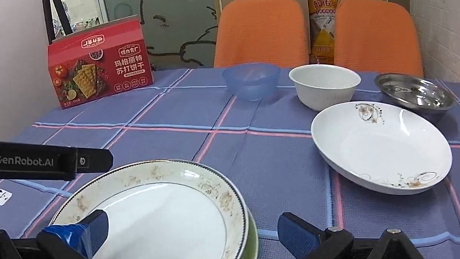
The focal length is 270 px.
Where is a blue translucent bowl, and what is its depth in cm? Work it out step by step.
Pixel: (251, 82)
Opposite edges: (225, 81), (277, 81)
Apparent size = 277 − 225 = 52 px
Real size ≈ 8.4 cm
Depth = focal length × real size / apparent size = 270 × 8.4 / 52 = 43.6 cm
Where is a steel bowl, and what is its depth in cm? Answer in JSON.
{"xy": [417, 95], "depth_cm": 31.9}
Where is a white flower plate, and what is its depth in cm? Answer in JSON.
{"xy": [383, 147], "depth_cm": 27.3}
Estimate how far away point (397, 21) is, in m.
0.710
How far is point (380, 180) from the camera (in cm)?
22.9
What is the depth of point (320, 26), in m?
1.103
